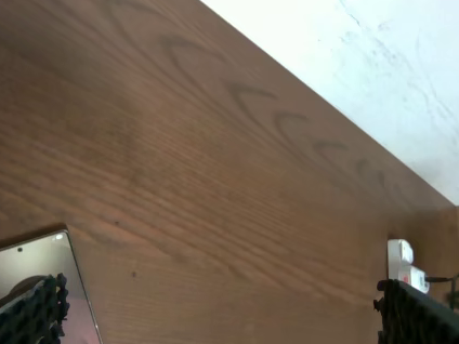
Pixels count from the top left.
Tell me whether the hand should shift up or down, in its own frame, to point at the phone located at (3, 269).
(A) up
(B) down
B
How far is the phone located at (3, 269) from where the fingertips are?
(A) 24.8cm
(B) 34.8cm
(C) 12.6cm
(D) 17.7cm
A
